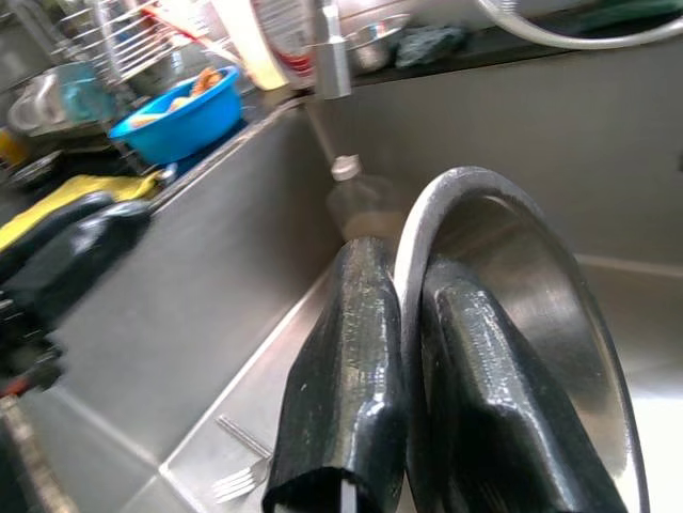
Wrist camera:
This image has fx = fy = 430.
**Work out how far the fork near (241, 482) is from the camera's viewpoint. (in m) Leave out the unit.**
0.423

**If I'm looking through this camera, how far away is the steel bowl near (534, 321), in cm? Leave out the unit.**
16.0

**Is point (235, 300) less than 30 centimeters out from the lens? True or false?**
false

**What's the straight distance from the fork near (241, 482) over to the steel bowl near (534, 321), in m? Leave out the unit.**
0.372

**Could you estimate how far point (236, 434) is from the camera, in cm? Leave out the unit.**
46.8

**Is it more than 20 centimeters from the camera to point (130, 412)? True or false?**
true

